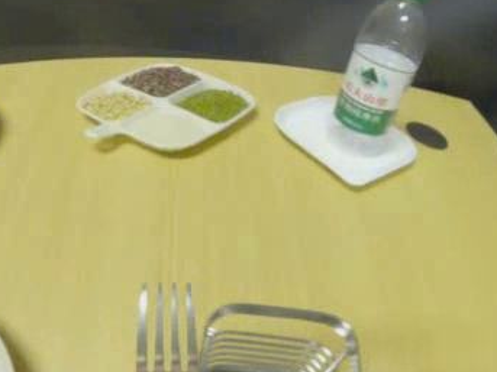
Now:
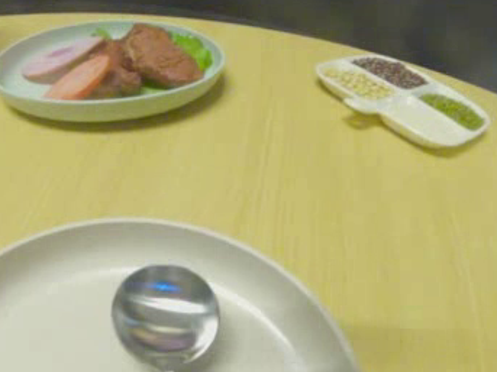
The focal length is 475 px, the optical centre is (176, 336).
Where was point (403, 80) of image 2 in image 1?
[168, 86]
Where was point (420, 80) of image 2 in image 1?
[191, 80]
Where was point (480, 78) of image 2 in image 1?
[280, 55]
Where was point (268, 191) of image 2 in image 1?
[7, 236]
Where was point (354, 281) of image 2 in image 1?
[63, 300]
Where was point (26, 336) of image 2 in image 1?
out of view
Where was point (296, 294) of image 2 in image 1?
out of view
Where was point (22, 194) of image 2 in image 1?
out of view
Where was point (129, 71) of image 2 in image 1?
out of view
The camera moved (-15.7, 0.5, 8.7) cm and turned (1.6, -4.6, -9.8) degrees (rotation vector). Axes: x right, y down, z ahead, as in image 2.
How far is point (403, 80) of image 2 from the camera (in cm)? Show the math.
Same point in image 1: (168, 86)
Lens distortion: too large to triangulate
Depth ≈ 39.5 cm
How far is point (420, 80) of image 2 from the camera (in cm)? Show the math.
Same point in image 1: (191, 80)
Lens distortion: too large to triangulate
Depth ≈ 40.1 cm
